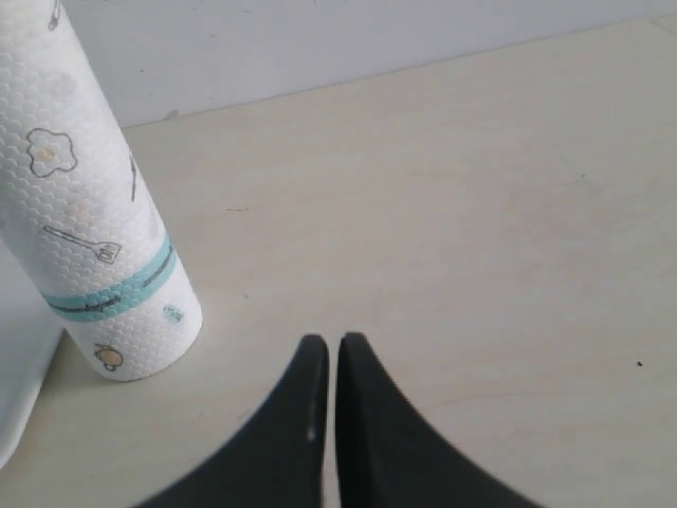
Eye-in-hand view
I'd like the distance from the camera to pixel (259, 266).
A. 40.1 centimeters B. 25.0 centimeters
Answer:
A. 40.1 centimeters
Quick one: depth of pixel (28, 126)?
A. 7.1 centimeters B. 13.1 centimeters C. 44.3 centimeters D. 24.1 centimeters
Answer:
D. 24.1 centimeters
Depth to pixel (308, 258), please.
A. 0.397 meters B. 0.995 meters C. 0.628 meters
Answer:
A. 0.397 meters
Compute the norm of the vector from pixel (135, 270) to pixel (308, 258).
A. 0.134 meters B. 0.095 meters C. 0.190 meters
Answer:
A. 0.134 meters
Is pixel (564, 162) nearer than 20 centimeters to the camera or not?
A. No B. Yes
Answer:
A. No
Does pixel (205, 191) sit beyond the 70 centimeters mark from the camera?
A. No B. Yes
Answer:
A. No
